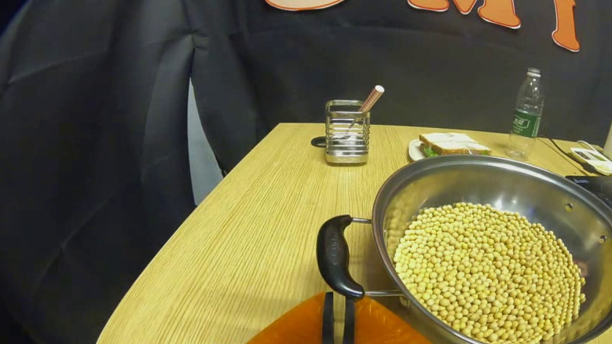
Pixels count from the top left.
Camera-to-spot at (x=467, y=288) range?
157mm
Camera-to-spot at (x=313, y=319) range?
105mm
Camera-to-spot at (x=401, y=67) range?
569mm
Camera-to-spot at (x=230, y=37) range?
633mm
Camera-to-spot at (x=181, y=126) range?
621mm
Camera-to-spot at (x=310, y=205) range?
311mm
